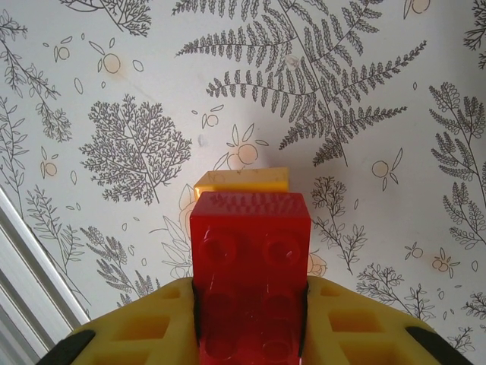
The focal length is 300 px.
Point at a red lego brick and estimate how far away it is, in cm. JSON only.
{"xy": [250, 236], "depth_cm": 8.2}
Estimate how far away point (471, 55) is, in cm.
12.8
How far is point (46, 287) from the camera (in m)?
0.196
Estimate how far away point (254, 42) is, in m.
0.137
